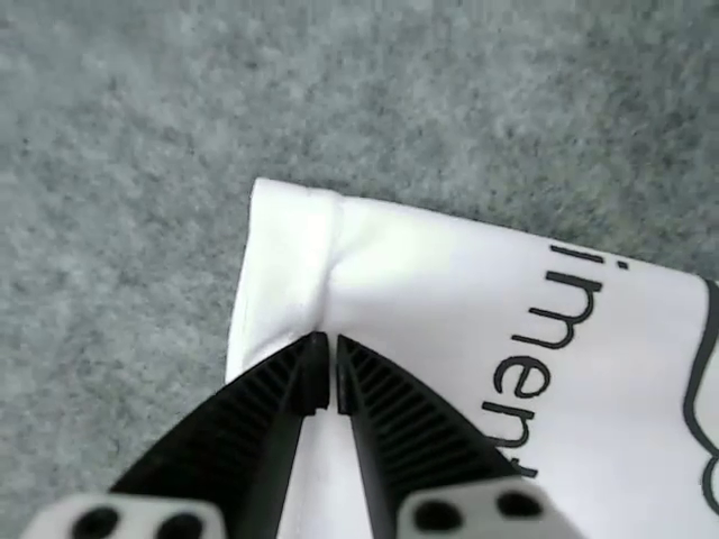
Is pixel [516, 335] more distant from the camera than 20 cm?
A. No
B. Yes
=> A
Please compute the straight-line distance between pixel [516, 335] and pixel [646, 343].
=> 2.9 cm
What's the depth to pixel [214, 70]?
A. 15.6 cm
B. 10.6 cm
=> B
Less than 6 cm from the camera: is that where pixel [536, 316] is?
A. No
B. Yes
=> A
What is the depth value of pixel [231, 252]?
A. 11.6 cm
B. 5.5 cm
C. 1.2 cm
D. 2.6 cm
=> A
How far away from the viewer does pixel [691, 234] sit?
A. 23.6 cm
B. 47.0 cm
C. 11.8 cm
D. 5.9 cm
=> C
